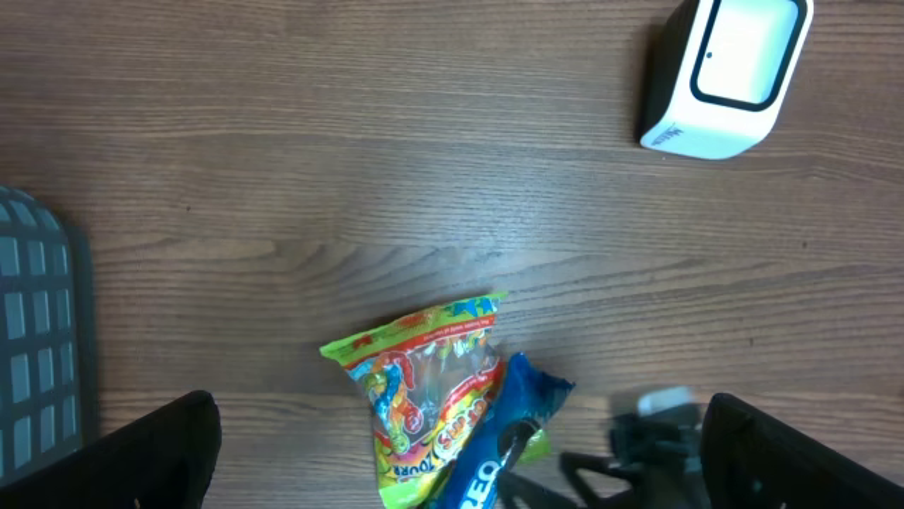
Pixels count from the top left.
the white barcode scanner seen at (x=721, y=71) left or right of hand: right
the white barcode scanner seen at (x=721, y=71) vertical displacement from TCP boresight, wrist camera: up by 46mm
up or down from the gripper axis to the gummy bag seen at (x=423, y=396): down
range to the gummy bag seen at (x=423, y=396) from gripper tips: 245mm
